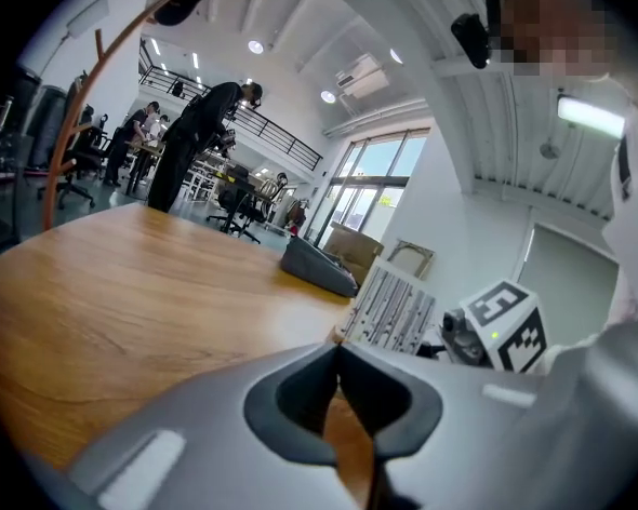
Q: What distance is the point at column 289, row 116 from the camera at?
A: 4.900 m
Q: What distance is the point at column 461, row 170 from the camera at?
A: 1.665 m
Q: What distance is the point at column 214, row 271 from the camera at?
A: 0.350 m
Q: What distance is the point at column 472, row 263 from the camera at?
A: 1.738 m
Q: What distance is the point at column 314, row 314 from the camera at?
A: 0.379 m
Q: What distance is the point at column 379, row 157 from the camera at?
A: 4.237 m
